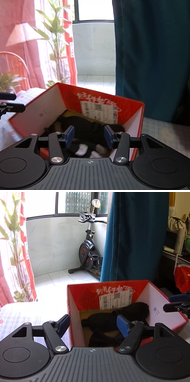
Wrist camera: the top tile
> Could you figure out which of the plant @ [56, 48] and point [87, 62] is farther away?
Point [87, 62]
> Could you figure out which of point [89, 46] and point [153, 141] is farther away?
Point [89, 46]
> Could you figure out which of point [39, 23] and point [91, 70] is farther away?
Point [91, 70]
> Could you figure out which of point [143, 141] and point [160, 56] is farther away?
Point [160, 56]
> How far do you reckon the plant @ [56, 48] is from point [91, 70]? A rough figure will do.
131 cm
